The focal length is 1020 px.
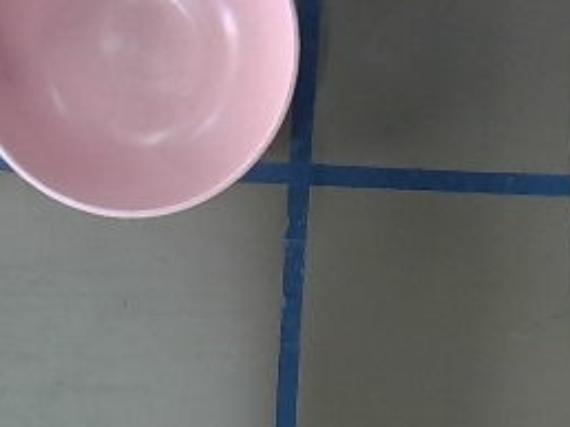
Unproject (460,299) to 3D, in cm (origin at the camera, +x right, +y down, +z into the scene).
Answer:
(8.4, 4.1, 48.6)

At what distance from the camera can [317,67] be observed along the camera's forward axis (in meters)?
0.473

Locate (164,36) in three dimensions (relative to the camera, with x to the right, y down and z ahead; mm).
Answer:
(-53, -76, 459)

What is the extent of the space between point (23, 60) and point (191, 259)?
114 millimetres

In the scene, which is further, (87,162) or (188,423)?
(188,423)

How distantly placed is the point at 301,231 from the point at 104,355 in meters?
0.110

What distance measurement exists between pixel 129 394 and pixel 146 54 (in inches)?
6.23

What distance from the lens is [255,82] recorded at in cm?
44.2

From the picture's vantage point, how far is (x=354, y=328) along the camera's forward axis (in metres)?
0.485

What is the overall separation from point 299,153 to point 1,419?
19.0 centimetres

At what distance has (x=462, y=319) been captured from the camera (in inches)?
19.17

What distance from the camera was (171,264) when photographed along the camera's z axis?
1.571 ft

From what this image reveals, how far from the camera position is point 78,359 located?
0.481 m

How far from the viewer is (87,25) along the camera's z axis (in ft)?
1.492

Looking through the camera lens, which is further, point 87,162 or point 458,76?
point 458,76

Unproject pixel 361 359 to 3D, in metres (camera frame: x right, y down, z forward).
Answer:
(0.037, 0.070, 0.487)

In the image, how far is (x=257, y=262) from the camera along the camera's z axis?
480 mm

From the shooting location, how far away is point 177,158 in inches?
17.77

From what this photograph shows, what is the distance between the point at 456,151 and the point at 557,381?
0.123 meters

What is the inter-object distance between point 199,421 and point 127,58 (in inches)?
6.76
